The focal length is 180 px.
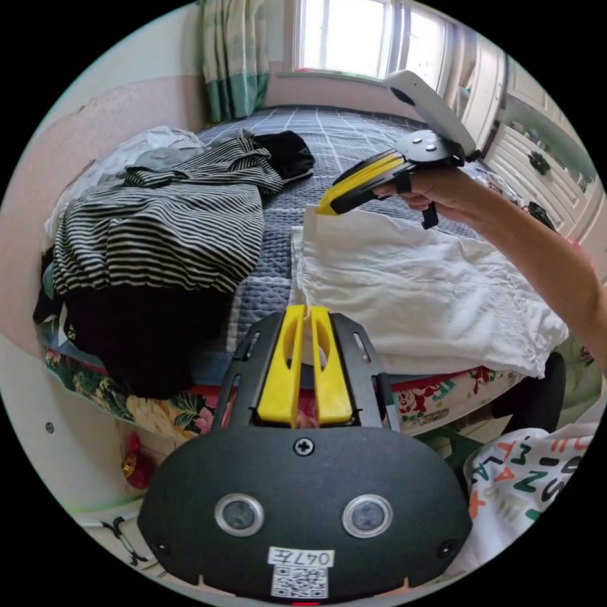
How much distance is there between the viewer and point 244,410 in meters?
0.061

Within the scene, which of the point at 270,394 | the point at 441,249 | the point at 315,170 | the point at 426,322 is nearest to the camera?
the point at 270,394

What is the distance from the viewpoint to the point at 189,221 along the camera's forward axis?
14.4 cm

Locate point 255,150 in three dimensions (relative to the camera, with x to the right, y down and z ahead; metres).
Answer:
(-0.099, -0.310, 0.284)

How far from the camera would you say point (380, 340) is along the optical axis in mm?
204

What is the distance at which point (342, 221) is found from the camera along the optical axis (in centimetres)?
27.0

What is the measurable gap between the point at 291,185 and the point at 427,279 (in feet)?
1.140

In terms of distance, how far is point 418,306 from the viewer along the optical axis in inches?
8.78

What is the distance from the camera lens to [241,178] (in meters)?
0.264

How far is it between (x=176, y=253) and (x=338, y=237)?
0.224 meters

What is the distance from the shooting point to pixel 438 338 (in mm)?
203

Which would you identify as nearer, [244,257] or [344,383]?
[344,383]

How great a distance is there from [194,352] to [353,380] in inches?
7.75

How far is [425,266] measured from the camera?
0.849ft

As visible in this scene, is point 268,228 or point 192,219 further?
point 268,228

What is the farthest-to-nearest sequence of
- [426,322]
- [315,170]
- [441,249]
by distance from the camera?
[315,170]
[441,249]
[426,322]

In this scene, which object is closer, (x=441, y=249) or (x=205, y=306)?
(x=205, y=306)

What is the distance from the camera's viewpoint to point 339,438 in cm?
4.7

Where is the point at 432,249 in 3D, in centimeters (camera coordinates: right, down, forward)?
(24.2, -10.3, 28.0)

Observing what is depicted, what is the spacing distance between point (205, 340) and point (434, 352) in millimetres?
294

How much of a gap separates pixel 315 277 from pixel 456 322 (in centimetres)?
22.9

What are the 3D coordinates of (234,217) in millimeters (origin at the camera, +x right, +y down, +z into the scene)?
(-81, -101, 190)

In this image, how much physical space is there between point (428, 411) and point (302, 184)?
19.65 inches
